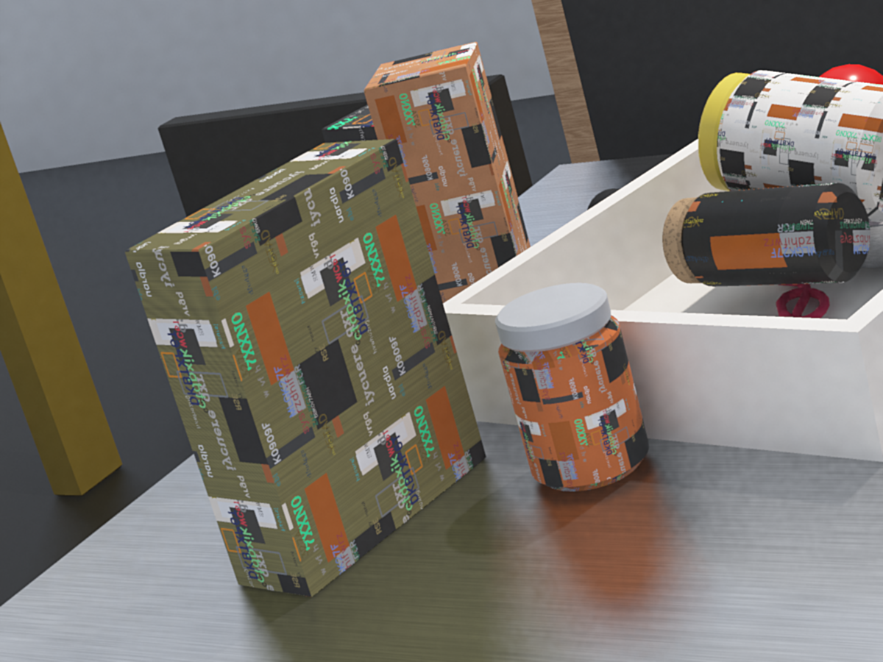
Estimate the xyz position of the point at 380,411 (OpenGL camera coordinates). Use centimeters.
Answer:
(-3.4, -4.5, -102.0)

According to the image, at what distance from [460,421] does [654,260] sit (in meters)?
0.269

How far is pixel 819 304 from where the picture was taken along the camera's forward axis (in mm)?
1156

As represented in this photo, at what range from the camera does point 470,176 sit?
1.212 meters

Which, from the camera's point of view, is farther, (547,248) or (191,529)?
(547,248)

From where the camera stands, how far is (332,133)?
4.440ft

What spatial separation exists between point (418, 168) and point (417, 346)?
0.207 metres

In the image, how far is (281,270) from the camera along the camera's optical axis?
95.9 centimetres

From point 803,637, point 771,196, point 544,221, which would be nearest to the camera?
point 803,637

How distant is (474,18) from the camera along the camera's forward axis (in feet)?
15.386

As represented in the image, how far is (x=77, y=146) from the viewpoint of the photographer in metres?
5.424

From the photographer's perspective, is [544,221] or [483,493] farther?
[544,221]

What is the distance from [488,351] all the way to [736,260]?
0.168 metres

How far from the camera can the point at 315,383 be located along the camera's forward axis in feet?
3.216

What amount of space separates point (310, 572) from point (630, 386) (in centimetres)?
20.4

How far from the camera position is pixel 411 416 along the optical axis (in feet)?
3.413

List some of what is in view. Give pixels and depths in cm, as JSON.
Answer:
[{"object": "jar", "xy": [794, 134], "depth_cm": 114.9}]

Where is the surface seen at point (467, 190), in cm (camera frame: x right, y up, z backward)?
(1.7, 9.4, -121.5)
